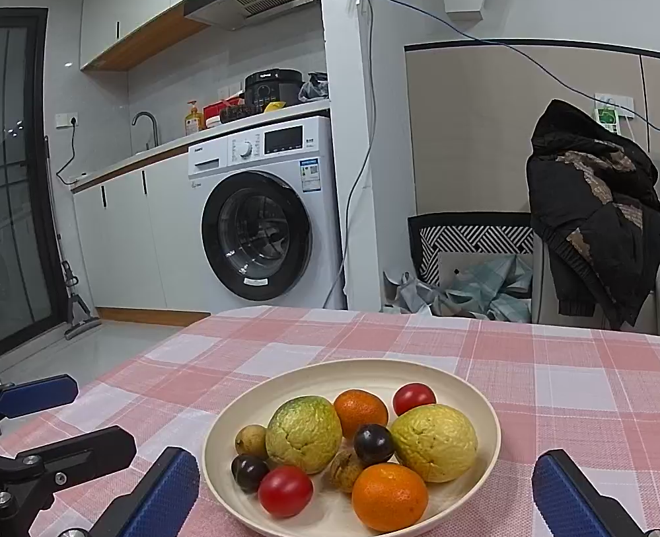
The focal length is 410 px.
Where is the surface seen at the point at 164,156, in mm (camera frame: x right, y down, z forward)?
(-747, -530, 1691)

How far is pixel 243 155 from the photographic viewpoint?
139.0cm

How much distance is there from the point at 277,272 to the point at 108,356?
0.989 m

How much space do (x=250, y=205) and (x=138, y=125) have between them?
4.839 ft

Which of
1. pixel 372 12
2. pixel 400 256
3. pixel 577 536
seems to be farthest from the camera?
pixel 400 256

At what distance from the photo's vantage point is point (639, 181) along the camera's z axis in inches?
32.96

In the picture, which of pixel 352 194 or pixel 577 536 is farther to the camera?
pixel 352 194

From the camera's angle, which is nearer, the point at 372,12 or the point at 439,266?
the point at 372,12

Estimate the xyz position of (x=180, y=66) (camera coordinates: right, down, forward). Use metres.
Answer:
(-0.920, -1.263, 2.144)

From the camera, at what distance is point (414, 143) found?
1698 millimetres

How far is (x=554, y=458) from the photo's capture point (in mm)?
87

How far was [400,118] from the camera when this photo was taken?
1540 millimetres

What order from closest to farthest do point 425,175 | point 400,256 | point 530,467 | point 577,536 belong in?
point 577,536 < point 530,467 < point 400,256 < point 425,175

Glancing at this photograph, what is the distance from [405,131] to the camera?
5.256ft

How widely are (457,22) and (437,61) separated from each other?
0.228 meters

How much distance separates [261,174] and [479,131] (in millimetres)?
908

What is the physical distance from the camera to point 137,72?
2.300 metres

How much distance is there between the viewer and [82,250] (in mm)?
2188

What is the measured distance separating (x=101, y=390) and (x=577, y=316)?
0.928 meters

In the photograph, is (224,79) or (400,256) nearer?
(400,256)

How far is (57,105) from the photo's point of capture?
193.9cm

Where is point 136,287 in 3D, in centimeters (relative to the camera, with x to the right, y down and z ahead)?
(-104.0, 6.4, 200.4)

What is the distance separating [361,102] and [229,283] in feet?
2.628
